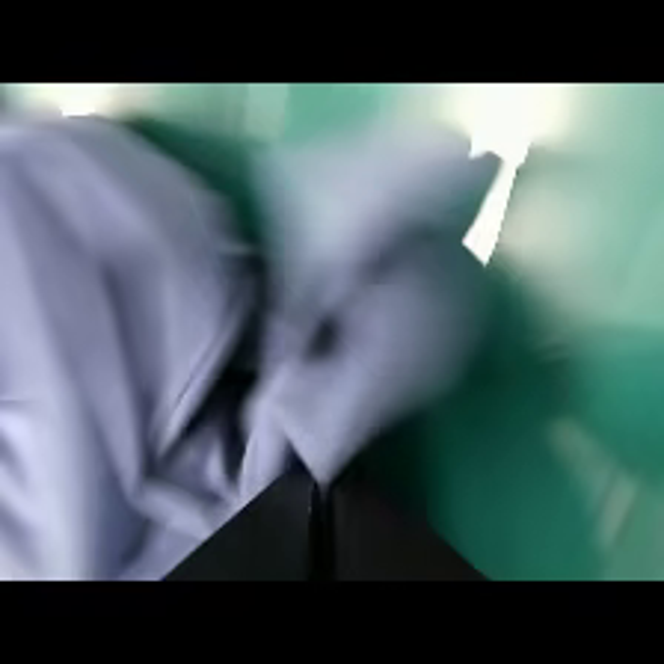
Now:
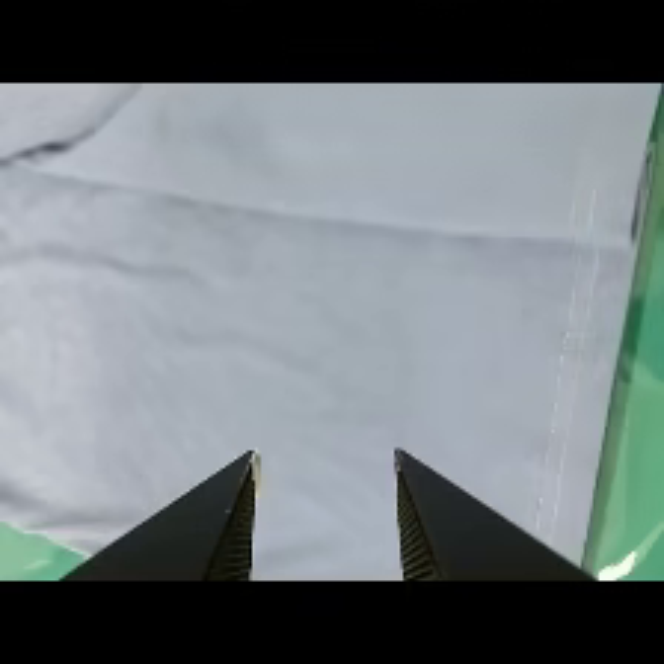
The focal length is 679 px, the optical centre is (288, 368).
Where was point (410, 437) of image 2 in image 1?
out of view
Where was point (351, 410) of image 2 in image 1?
out of view
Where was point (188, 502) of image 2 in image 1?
on the gripper
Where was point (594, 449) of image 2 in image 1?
out of view
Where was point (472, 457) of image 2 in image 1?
out of view
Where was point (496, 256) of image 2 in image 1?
out of view
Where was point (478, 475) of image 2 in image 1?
out of view
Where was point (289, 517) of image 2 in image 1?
out of view
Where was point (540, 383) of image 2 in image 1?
out of view
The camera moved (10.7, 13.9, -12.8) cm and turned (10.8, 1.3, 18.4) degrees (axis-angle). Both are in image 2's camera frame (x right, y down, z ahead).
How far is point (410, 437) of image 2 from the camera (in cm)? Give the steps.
Match in image 1: out of view, so can't triangulate
Estimated depth ~ 32.2 cm
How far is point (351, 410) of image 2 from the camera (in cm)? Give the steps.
Match in image 1: out of view, so can't triangulate
Estimated depth ~ 33.4 cm
